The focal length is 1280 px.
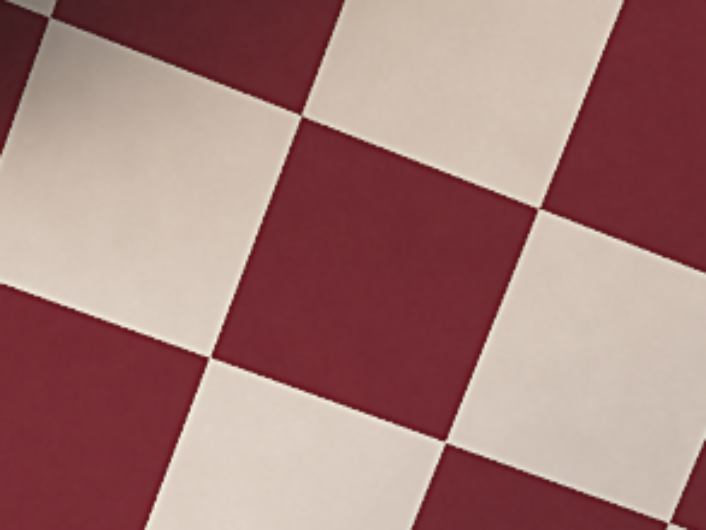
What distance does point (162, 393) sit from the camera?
0.188 metres

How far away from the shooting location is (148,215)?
18.5 centimetres

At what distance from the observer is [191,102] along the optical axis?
0.603 feet

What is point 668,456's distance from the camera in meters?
0.197

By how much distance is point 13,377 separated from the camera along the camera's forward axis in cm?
18.6

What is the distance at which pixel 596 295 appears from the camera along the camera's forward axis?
193mm

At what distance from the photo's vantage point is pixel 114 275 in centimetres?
18.5
